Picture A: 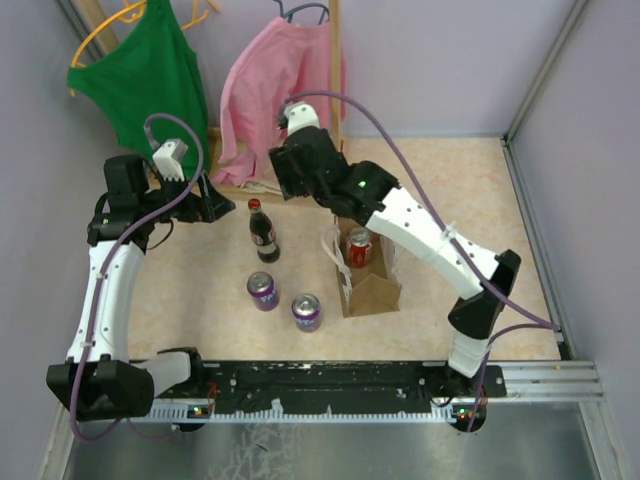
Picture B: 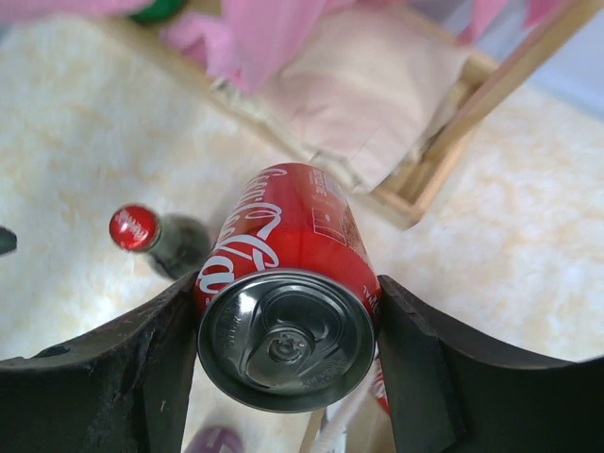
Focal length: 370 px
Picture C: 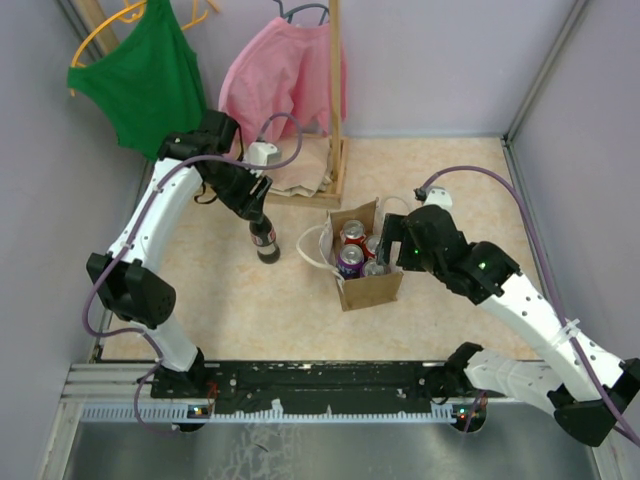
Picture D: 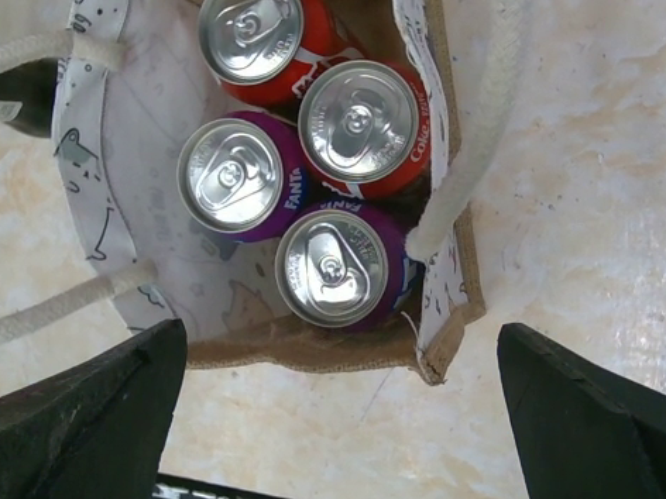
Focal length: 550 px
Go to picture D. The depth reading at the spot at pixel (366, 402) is 14.6 inches.
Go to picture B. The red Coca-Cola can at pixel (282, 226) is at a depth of 4.5 inches.
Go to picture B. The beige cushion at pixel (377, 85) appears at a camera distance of 16.6 inches.
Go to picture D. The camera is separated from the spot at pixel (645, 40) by 12.2 inches.
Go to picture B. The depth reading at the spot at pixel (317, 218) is 4.9 inches.
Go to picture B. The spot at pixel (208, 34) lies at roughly 16.5 inches from the camera.
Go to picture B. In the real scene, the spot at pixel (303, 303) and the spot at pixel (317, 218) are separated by 1.2 inches, point to point.
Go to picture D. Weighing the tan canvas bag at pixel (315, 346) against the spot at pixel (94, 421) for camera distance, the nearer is the spot at pixel (94, 421).
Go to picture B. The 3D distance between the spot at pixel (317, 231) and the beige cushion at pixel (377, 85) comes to 14.1 inches.
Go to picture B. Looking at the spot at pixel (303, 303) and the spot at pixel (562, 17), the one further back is the spot at pixel (562, 17).
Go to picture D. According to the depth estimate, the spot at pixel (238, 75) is 10.4 inches from the camera.
